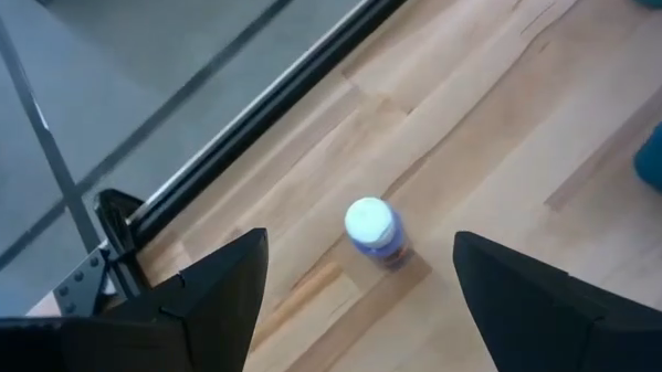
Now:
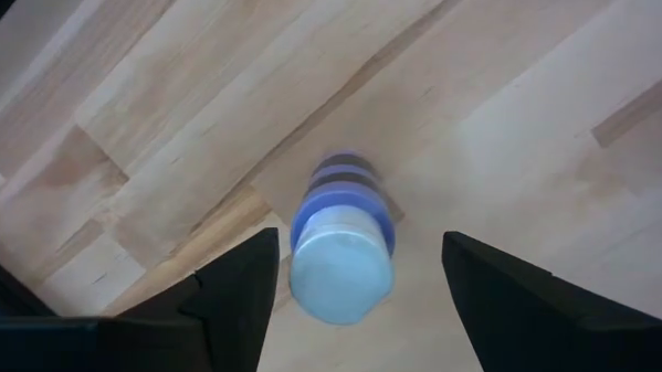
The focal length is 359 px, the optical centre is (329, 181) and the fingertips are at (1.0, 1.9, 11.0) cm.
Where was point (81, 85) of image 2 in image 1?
[245, 204]
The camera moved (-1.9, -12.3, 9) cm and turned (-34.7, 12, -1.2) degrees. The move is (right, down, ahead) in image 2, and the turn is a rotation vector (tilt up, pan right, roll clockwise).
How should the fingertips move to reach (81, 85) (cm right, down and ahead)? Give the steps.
Match in image 1: (245, 204)
Lens distortion: small
Corrected for the turn = (245, 204) rotated by (34.7, -12, 1.2) degrees = (137, -48)
Disparity in y = -48 - 85 = -133 px
Pixels from centre = -48 - 181 = -229 px
Depth = (focal length * move down - pixels from centre * move ahead) / disparity = (359 * (-12.3) - (-229) * 9) / (-133) = (-4415.7 - (-2061)) / (-133) = -2354.7 / (-133) = 17.7 cm
Right of the camera: about -12.4 cm
Down from the camera: about -4.8 cm
From the fingertips = (right, down, depth) - fingertips = (-12.4, -4.8, 17.7) - (1.0, 1.9, 11.0) = (-13.4, -6.7, 6.7) cm
Between the fingers? no
